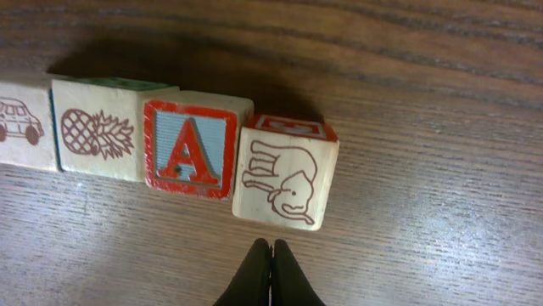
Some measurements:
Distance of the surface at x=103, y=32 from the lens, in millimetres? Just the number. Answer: 107
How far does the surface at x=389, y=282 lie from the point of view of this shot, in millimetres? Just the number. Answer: 127
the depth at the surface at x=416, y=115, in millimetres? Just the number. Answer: 105
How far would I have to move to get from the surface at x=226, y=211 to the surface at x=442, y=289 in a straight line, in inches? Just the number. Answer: 4.2
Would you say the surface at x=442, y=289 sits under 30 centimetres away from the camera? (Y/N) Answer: Y
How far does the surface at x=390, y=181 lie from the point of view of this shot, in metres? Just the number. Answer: 0.113
